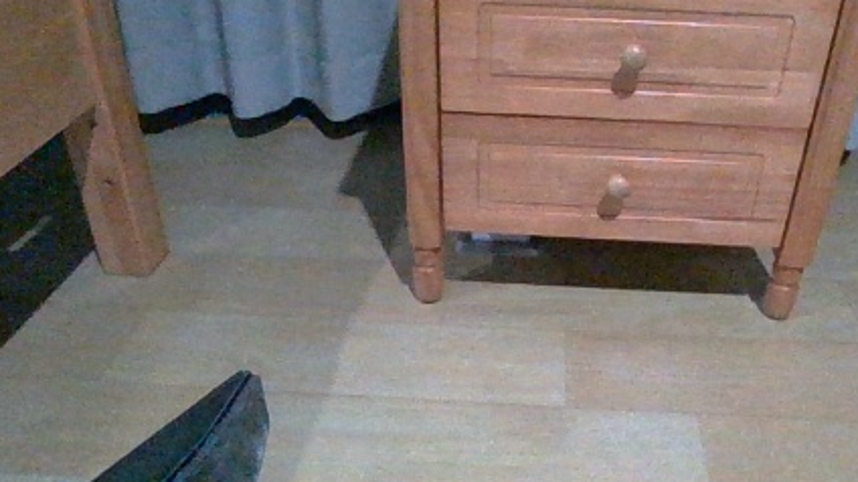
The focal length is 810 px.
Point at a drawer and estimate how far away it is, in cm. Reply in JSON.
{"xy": [535, 43], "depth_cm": 74.6}
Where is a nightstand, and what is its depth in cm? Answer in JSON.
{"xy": [642, 3], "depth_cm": 72.4}
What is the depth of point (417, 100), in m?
0.780
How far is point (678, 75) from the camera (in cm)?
75.0
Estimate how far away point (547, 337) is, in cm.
89.9
